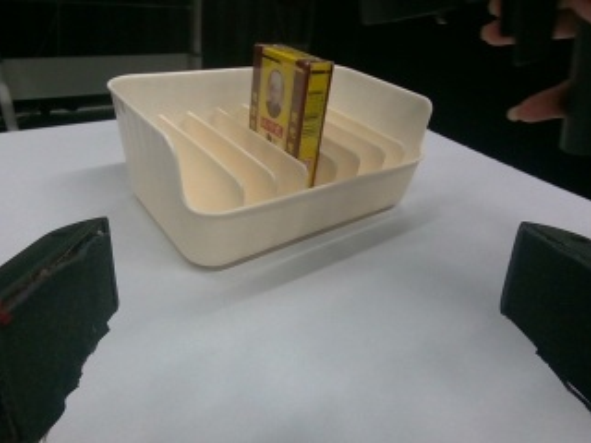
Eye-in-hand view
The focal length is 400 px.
Operator: Give me the depth of point x=398, y=377. No need to be exact.
Robot: 22cm
Operator: Need to know if point x=558, y=360 is further from the camera than point x=154, y=360.
Robot: no
Operator: the depth at point x=575, y=283? No need to be exact.
Robot: 7cm
Operator: Taking depth into account, what's the distance between point x=285, y=336 and point x=82, y=111? No need to be exact.
Robot: 218cm
